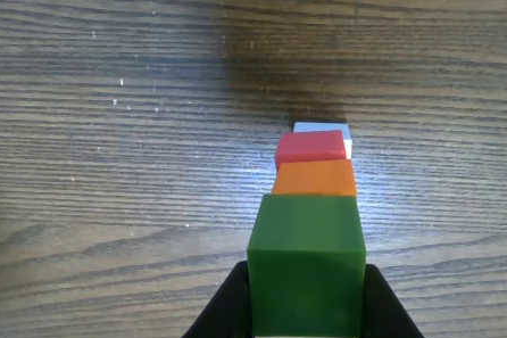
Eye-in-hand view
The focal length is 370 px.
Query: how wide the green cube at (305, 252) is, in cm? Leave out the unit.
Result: 2.6
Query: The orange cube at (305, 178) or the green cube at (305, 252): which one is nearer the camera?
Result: green cube
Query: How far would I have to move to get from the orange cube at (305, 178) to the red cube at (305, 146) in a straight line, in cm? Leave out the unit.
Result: 2.4
